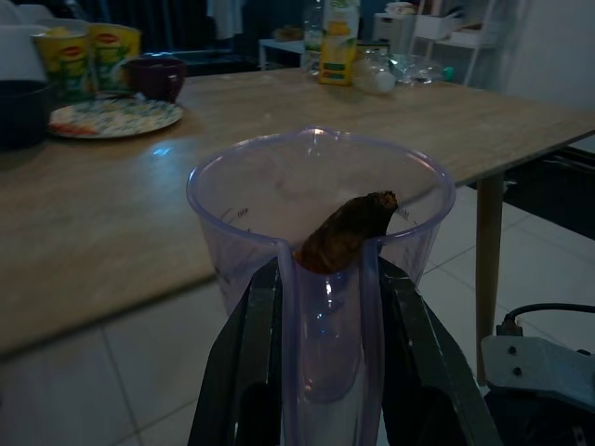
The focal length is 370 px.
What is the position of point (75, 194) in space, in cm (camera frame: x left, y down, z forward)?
(21.5, -2.7, 35.8)

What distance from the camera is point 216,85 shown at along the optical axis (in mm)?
781

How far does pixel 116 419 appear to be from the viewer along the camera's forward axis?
892 millimetres

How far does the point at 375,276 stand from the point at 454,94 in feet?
2.802

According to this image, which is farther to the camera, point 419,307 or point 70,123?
point 70,123

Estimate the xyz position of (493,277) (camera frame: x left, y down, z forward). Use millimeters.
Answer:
(-434, 121, 826)

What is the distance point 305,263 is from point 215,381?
1.73 inches

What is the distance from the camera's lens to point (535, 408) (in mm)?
267

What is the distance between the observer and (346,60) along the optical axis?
785 millimetres

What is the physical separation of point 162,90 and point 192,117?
7.7 centimetres

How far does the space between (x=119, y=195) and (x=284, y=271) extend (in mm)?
321

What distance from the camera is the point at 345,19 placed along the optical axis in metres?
0.746

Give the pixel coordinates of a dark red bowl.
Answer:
[153, 75]

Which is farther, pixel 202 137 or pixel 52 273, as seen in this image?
pixel 202 137

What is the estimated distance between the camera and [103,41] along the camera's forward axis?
0.589 m

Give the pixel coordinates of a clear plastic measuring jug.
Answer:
(321,224)

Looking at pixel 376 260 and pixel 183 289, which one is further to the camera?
pixel 183 289

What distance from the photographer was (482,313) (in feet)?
2.915

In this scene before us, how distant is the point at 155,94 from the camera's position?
1.959 ft
